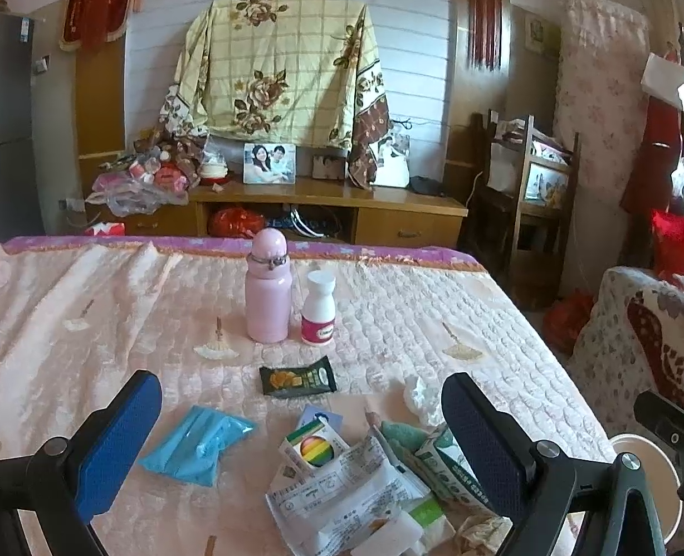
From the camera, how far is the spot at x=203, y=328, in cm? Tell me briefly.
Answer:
The spot at x=203, y=328 is at a depth of 50.5 cm.
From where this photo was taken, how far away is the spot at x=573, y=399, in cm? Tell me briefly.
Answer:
In this image, the depth of the spot at x=573, y=399 is roughly 43.2 cm.
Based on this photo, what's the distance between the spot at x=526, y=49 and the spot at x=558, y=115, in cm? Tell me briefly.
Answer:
Going straight from the spot at x=526, y=49 to the spot at x=558, y=115 covers 47.8 cm.
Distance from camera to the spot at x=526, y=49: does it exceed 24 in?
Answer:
yep
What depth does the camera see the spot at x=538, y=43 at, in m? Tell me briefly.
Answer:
The distance between the lens and the spot at x=538, y=43 is 1.468 m.
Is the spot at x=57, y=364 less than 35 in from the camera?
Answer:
yep
